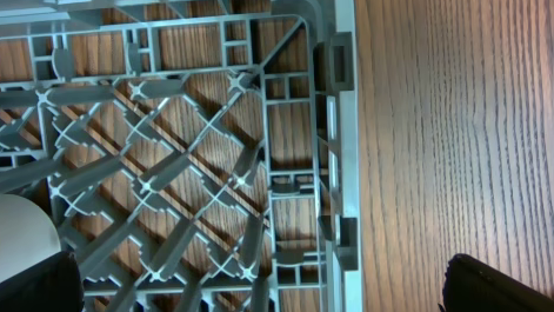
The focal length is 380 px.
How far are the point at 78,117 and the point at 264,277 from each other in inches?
7.64

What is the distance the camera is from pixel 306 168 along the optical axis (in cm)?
29.6

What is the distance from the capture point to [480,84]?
29.3 centimetres

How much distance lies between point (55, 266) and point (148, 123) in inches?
8.72

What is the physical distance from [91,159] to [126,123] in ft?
0.14

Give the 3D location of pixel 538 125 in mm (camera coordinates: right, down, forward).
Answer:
(200, -24, 298)

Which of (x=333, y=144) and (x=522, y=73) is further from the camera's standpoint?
(x=522, y=73)

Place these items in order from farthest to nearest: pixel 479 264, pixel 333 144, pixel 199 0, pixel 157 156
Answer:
1. pixel 157 156
2. pixel 199 0
3. pixel 333 144
4. pixel 479 264

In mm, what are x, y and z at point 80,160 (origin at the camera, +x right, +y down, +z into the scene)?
(-157, 4, 299)

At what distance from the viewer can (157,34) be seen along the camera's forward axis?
278 millimetres

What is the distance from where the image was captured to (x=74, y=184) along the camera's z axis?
0.938 ft

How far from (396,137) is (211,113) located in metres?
0.15

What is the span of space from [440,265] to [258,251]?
14.9cm

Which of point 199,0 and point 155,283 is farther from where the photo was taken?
point 155,283

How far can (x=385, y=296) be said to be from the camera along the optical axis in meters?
0.32

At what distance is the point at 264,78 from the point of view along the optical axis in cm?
28.1

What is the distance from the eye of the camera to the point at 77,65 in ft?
0.94

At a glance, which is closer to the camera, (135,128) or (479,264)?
(479,264)

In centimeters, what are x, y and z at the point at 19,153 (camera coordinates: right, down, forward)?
(-20.0, -0.2, 28.6)

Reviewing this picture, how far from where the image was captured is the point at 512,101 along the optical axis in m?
0.29

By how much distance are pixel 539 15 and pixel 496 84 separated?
57 millimetres

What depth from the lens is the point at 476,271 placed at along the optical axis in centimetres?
8.6

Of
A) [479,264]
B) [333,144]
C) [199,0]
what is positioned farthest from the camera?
[199,0]
